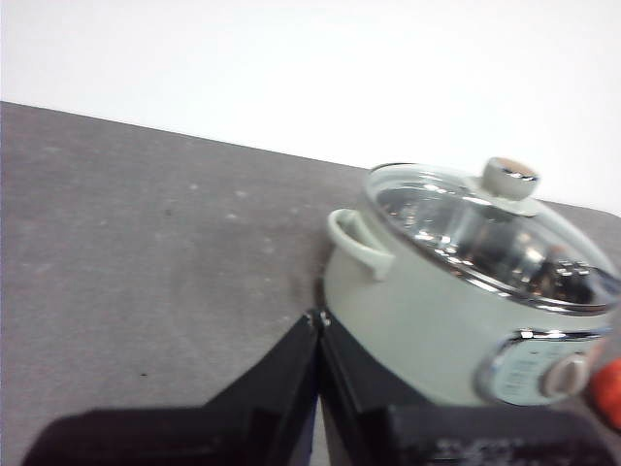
how far away is point [471, 83] from the camera in this shot
Report lengths in cm. Number only.
Answer: 85.4
What's the distance from my viewpoint to point [0, 200], in cm? Number only.
Answer: 46.6
How far is point [514, 127] from me, looking through this camera, in cm? Number only.
Answer: 93.6
